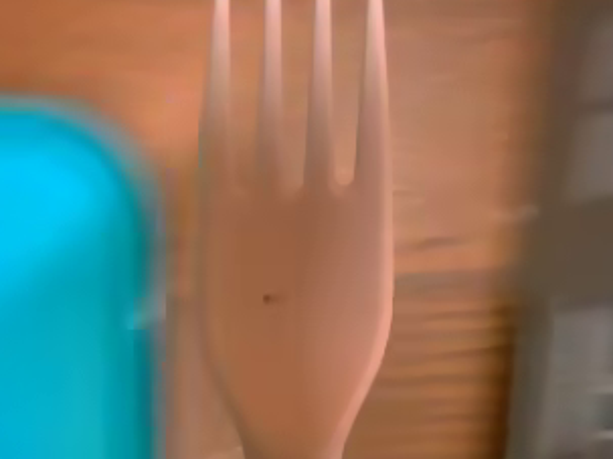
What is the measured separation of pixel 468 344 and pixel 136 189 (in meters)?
0.144

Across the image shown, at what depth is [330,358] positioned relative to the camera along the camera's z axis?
8.8 centimetres

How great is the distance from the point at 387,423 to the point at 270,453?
18.6cm

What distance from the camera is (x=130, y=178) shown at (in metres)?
0.245

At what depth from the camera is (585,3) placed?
25.7 centimetres

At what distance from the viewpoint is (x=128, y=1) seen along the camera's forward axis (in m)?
0.244

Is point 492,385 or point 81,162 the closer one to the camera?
point 81,162

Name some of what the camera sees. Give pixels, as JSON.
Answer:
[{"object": "white plastic fork", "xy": [296, 273]}]

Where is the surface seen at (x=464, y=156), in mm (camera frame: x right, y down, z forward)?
(62, -28, 263)

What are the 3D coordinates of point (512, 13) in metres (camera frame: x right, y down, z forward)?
(0.080, -0.084, 0.264)

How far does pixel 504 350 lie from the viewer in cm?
26.6

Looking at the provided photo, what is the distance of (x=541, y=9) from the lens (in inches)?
10.39

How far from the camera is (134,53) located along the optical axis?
245mm

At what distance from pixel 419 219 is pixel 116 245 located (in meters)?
0.118

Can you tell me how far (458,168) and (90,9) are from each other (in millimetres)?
151

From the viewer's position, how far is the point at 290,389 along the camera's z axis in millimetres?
86

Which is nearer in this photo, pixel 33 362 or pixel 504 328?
pixel 33 362
